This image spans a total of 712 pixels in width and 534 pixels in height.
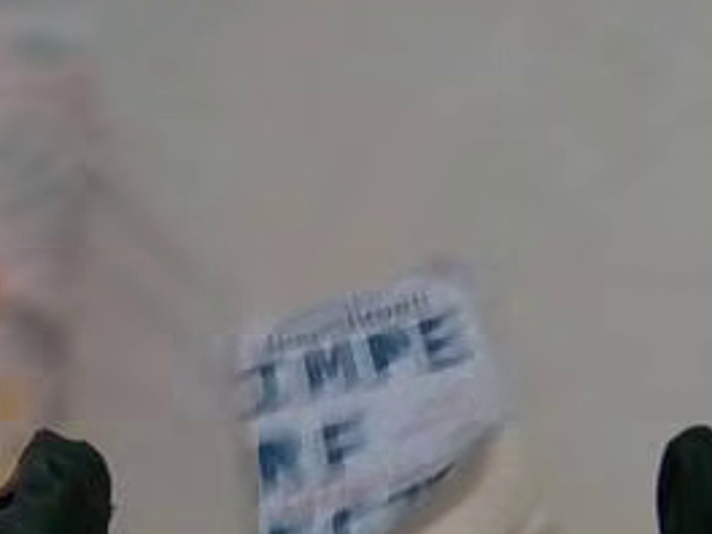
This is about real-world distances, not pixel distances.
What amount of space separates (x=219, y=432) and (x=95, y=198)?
26.7cm

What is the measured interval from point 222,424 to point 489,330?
6.55 inches

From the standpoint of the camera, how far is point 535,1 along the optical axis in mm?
954

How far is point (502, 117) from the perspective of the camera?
83.1 centimetres

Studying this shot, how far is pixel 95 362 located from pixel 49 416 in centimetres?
13.7

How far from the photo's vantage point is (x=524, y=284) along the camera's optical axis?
67.7 cm

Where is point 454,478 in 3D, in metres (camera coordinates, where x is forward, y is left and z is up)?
(0.544, -0.050, -0.107)

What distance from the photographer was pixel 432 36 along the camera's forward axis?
0.928 metres

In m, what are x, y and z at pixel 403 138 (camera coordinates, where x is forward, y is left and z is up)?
(0.820, -0.035, 0.093)

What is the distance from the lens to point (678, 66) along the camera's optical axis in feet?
2.819

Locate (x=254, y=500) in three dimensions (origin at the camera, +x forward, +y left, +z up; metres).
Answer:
(0.556, 0.052, -0.122)

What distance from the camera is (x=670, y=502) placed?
107mm

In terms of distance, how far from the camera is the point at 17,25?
77.9cm

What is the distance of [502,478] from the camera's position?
1.786 feet

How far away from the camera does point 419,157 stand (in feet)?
2.616
